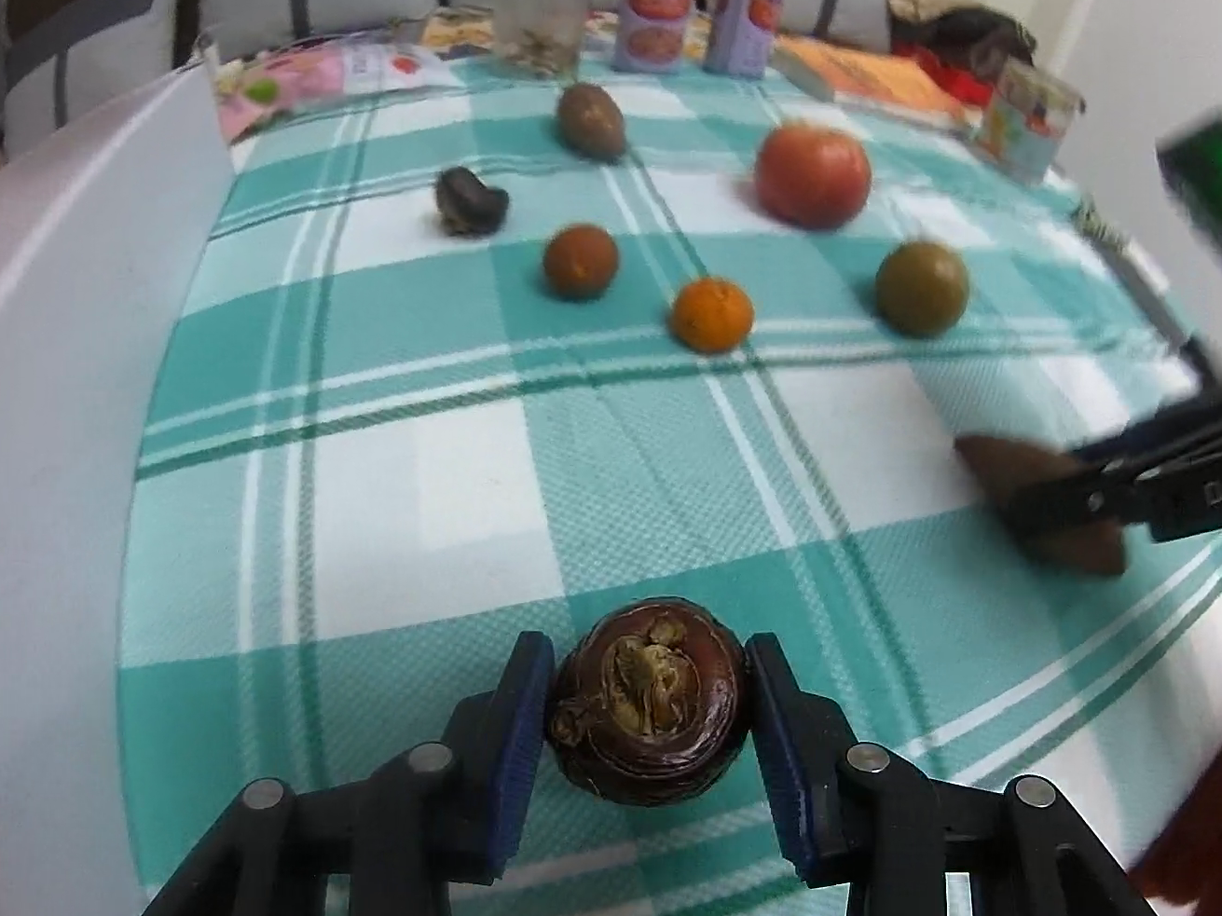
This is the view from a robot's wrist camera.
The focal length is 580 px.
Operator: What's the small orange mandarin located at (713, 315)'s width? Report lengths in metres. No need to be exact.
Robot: 0.03 metres wide.
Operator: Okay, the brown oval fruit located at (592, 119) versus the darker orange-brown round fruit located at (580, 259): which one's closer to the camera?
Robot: The darker orange-brown round fruit is closer.
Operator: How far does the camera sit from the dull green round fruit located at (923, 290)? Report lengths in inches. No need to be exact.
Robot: Approximately 9 inches.
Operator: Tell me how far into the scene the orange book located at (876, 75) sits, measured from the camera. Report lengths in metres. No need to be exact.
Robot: Roughly 0.48 metres.
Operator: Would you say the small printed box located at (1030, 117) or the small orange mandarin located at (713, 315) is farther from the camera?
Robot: The small printed box, I'd say.
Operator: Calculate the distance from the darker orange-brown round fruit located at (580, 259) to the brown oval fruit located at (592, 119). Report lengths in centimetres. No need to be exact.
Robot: roughly 15 centimetres
